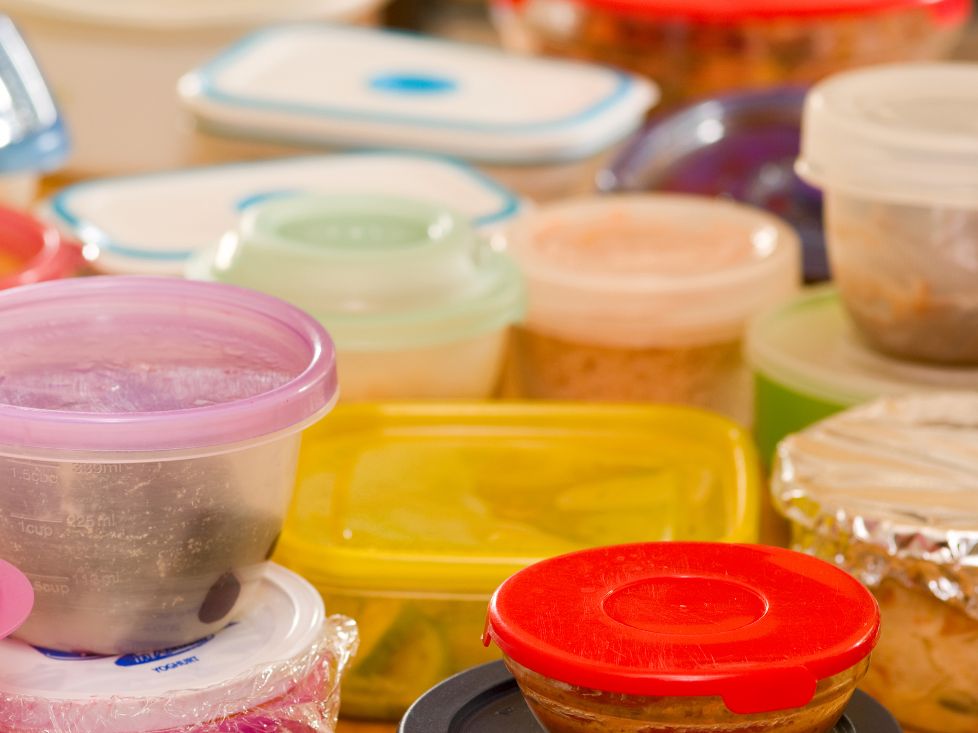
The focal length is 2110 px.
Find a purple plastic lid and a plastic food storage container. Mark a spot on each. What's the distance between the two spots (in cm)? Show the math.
Purple plastic lid: pixel (110, 366), depth: about 57.0 cm
Plastic food storage container: pixel (413, 104), depth: about 96.4 cm
Difference in the image plane: about 15.6 cm
Depth difference = 96.4 - 57.0 = 39.4 cm
Straight-line distance = sqrt(difference in the image plane^2 + depth difference^2) = sqrt(15.6^2 + 39.4^2) = 42.4 cm
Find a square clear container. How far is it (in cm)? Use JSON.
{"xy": [490, 516], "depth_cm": 64.8}
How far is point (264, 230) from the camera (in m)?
0.727
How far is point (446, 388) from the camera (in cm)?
72.2
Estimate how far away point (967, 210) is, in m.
0.666
